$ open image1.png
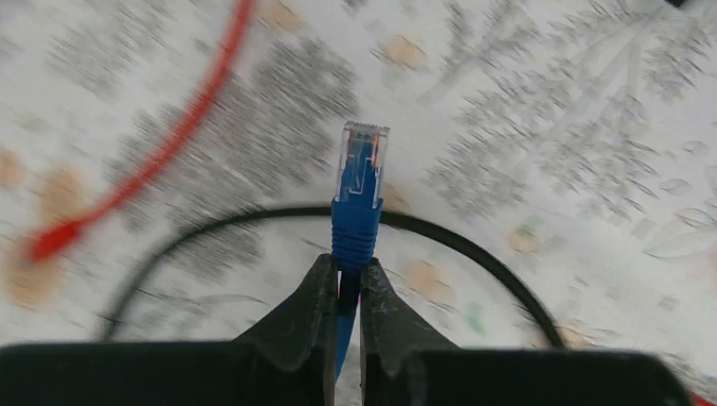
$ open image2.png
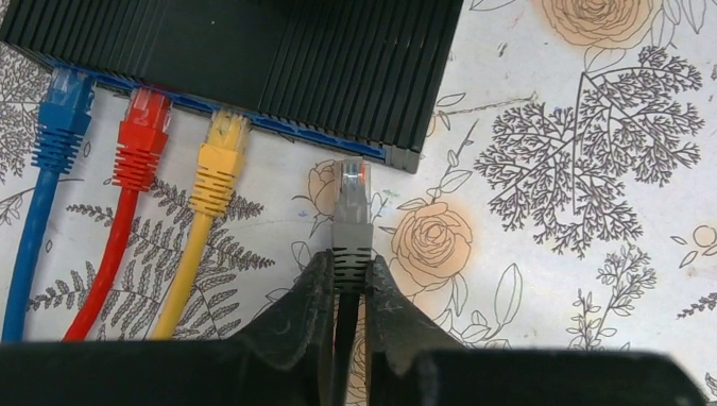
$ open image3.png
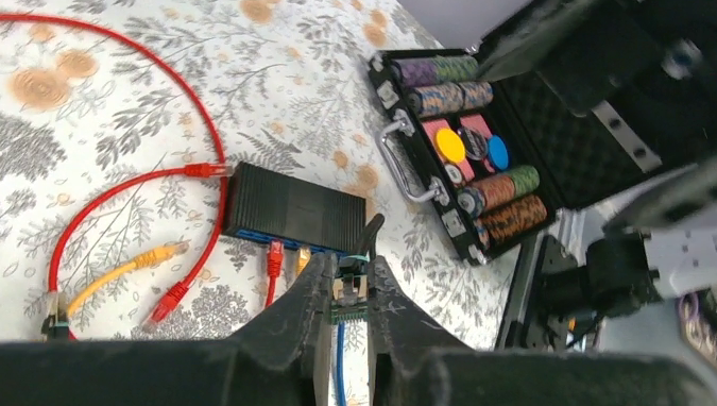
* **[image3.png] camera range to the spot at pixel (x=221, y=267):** 40.1 cm
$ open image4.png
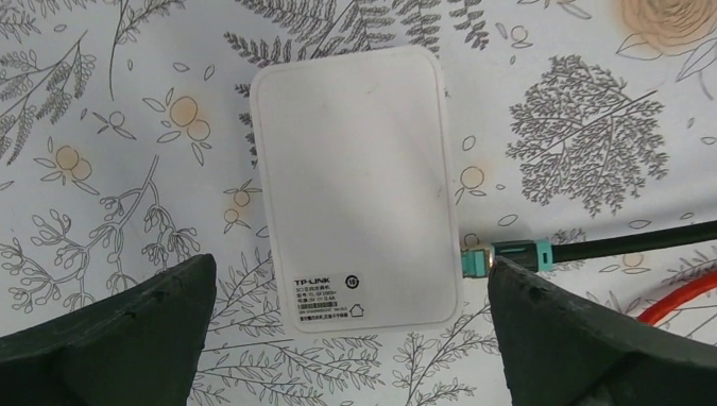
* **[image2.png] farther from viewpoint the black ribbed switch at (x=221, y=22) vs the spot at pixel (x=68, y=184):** The spot at pixel (x=68, y=184)
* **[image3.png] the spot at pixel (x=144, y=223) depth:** 38.0 cm
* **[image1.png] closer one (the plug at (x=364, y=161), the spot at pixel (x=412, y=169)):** The plug at (x=364, y=161)
